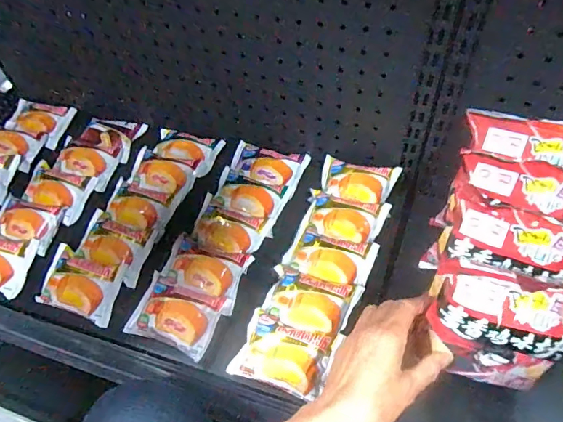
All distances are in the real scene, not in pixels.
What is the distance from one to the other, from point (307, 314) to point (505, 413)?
0.22 meters

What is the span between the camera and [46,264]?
545 millimetres

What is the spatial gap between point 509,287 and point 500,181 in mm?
125

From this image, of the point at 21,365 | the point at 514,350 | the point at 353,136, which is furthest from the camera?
the point at 21,365

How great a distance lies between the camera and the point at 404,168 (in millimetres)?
587

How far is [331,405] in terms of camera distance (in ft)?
1.12

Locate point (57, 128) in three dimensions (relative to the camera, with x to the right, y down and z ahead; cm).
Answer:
(-35.7, -12.8, 70.8)

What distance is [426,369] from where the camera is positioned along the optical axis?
0.37 m

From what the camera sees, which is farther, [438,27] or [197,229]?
[197,229]

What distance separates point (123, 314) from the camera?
51.0cm

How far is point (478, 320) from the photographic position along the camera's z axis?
0.35 metres

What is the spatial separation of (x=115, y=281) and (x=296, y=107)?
31.9 centimetres

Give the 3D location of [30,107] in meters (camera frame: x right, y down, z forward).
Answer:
(-0.407, -0.165, 0.725)

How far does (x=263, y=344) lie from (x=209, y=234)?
0.535ft

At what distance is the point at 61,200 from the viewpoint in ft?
1.93

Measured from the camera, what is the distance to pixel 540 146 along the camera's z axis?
0.46m

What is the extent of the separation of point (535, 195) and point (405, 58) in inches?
7.90

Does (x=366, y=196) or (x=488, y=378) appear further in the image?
(x=366, y=196)

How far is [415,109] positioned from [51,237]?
0.48 metres

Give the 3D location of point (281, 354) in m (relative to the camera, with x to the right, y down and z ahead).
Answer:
(0.000, 0.149, 0.434)

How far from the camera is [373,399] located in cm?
33.9

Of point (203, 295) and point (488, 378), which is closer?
point (488, 378)

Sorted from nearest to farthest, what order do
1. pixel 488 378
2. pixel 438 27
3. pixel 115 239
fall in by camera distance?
1. pixel 488 378
2. pixel 438 27
3. pixel 115 239
